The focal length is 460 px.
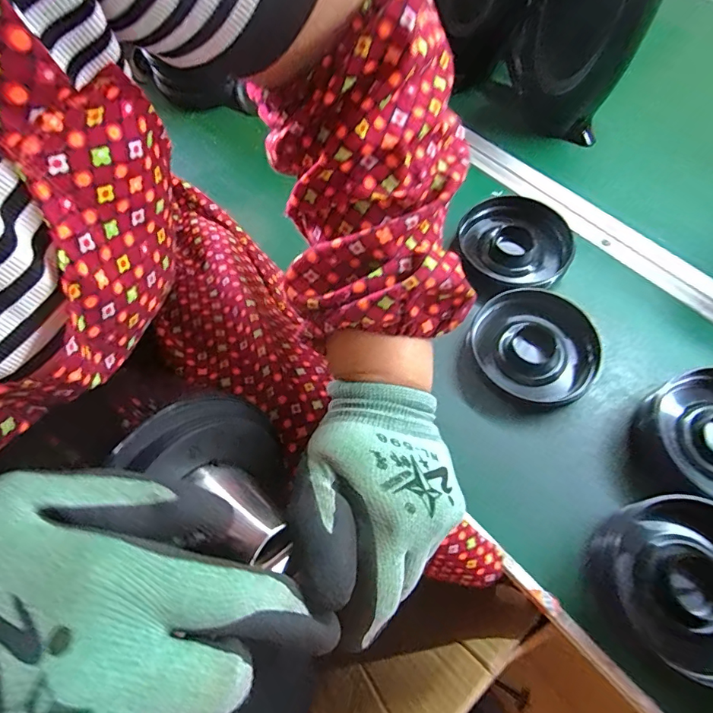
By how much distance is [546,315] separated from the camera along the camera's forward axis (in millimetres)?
469

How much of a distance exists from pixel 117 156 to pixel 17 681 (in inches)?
7.00

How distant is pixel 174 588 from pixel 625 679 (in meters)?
0.37

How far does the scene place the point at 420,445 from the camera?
0.24 metres

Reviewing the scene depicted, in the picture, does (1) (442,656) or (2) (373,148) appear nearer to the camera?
(2) (373,148)

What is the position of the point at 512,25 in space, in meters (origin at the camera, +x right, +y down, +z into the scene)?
(0.200, -0.424, 0.583)

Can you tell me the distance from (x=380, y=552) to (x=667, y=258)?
481 mm

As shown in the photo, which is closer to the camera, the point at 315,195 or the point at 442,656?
the point at 315,195

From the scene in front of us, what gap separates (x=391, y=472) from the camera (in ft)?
0.72

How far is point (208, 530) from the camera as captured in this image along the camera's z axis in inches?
6.11

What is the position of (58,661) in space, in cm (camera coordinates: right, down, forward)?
(-7.2, 7.3, 11.0)

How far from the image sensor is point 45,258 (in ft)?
0.57

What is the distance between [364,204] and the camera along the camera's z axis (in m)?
0.24

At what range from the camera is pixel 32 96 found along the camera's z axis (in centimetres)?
14.7

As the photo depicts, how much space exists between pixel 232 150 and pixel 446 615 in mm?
667

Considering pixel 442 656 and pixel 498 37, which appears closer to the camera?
pixel 442 656

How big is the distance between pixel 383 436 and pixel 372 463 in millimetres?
19

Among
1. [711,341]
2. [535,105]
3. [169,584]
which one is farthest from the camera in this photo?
[535,105]

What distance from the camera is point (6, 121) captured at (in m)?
0.15

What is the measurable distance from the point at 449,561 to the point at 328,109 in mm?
304

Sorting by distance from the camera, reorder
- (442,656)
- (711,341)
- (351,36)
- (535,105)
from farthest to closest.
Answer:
(535,105)
(711,341)
(442,656)
(351,36)

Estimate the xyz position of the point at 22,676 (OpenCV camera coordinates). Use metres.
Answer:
(-0.078, 0.075, 0.107)

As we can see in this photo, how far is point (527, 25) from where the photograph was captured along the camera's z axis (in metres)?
0.55
